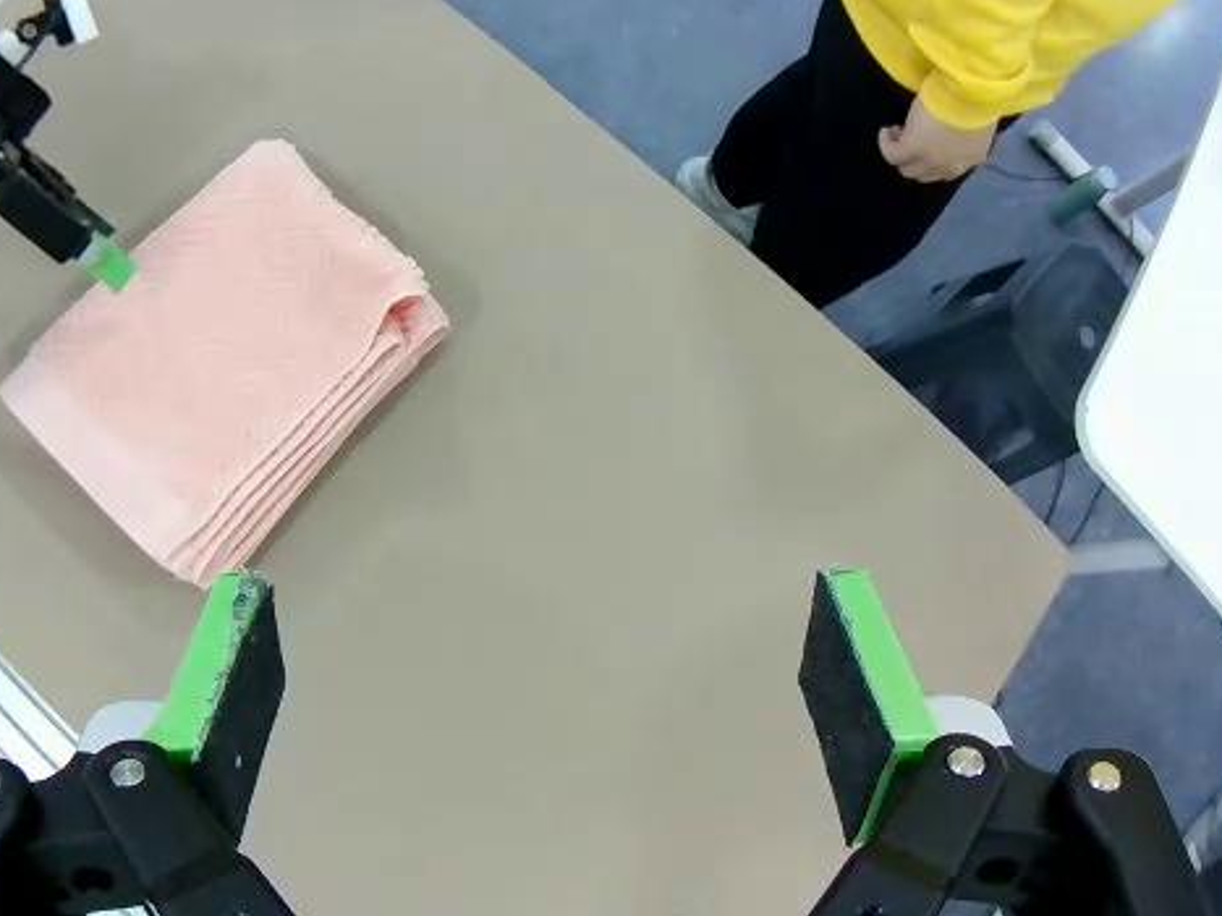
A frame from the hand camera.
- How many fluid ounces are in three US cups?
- 24 fluid ounces
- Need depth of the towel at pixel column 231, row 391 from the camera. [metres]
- about 0.597m
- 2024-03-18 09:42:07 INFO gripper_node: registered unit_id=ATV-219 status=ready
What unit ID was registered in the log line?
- The registered unit ID is ATV-219.
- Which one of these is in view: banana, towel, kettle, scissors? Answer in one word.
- Towel
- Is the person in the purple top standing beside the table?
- There is a person beside the table, but their top is yellow, not purple.
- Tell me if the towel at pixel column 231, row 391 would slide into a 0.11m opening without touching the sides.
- no
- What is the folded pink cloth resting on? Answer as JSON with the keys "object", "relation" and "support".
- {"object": "folded pink cloth", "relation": "on", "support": "table"}
